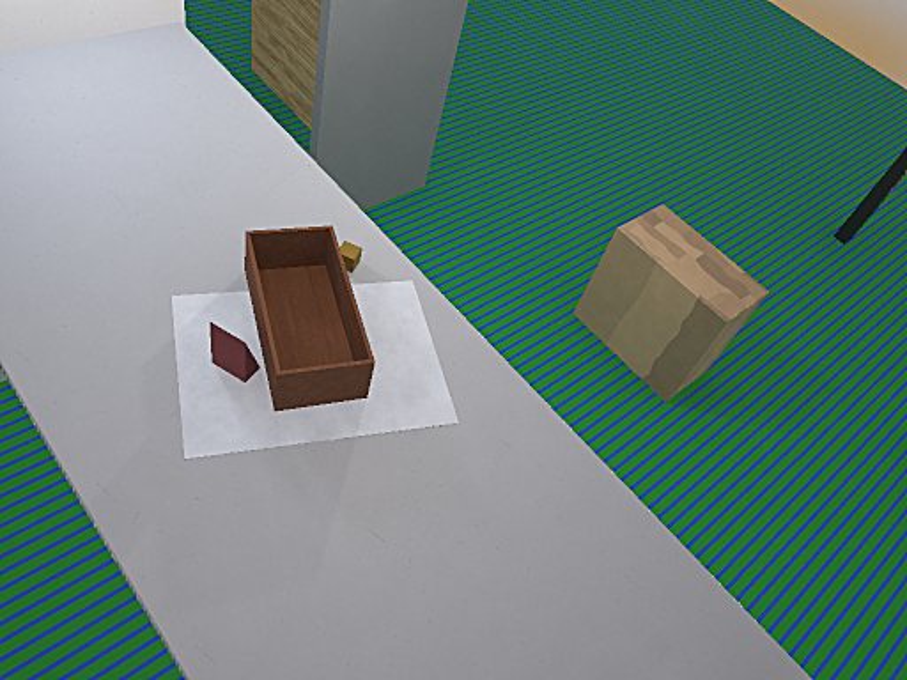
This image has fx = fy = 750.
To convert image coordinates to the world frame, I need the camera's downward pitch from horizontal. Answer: 49 deg.
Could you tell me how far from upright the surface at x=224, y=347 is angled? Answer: 0 deg.
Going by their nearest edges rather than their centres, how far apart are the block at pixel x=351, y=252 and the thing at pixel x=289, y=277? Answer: 1 cm.
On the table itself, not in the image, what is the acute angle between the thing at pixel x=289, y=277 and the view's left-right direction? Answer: 72 deg.
